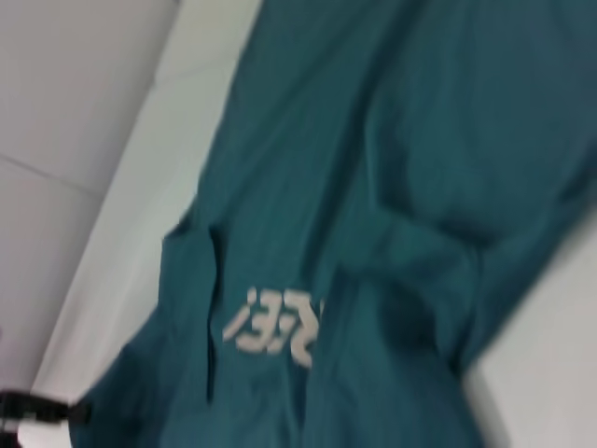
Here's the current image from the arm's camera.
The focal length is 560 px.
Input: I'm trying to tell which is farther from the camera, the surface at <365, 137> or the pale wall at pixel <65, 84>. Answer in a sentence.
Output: Between the surface at <365, 137> and the pale wall at pixel <65, 84>, the more distant from the lens is the pale wall at pixel <65, 84>.
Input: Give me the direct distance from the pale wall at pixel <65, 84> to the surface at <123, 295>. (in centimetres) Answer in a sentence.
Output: distance from the pale wall at pixel <65, 84> to the surface at <123, 295> is roughly 40.5 centimetres
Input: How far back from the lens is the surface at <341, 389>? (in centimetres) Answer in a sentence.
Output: The camera sees the surface at <341, 389> at a depth of 37.2 centimetres.
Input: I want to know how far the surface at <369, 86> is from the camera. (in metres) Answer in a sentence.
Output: The distance from the camera to the surface at <369, 86> is 0.482 metres.
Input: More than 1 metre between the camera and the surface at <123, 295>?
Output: No
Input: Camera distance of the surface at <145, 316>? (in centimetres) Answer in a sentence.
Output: Seen from the camera, the surface at <145, 316> lies at a depth of 67.6 centimetres.
